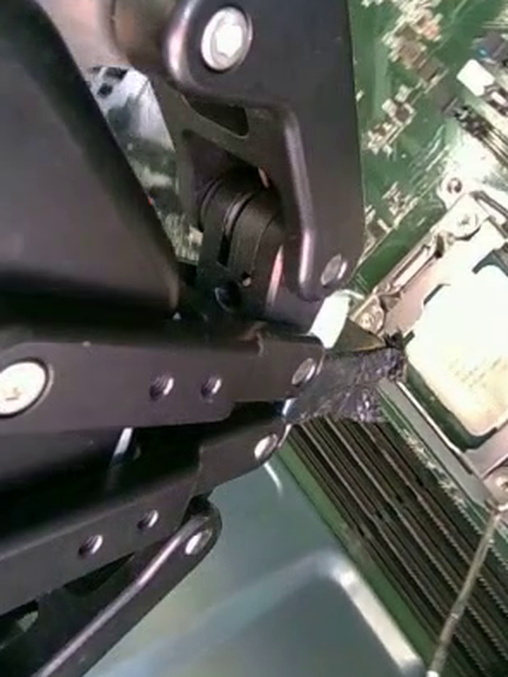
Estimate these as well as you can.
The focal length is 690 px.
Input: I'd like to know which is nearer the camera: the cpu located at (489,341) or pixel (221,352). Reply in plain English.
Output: Weighing the cpu located at (489,341) against pixel (221,352) for camera distance, the nearer is pixel (221,352).
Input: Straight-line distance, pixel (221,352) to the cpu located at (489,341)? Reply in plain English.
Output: The distance separating pixel (221,352) and the cpu located at (489,341) is roughly 5.5 inches.
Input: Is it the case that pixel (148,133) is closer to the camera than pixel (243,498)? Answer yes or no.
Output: No.
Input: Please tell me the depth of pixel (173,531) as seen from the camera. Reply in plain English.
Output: In camera coordinates, pixel (173,531) has a depth of 4.1 inches.
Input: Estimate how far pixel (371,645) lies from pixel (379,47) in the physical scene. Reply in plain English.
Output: A string stretched from pixel (379,47) to pixel (371,645) would measure 8.1 inches.
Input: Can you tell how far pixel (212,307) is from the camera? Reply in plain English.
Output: The z-distance from the camera to pixel (212,307) is 4.3 inches.
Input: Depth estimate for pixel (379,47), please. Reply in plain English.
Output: From where the picture was taken, pixel (379,47) is about 9.2 inches away.
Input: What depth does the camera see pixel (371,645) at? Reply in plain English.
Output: From the viewpoint of this photo, pixel (371,645) is 9.2 inches away.
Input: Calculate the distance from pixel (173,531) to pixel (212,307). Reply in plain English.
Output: The distance of pixel (173,531) from pixel (212,307) is about 1.4 inches.
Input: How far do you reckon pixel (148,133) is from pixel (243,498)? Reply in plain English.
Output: A string stretched from pixel (148,133) to pixel (243,498) would measure 7.2 inches.
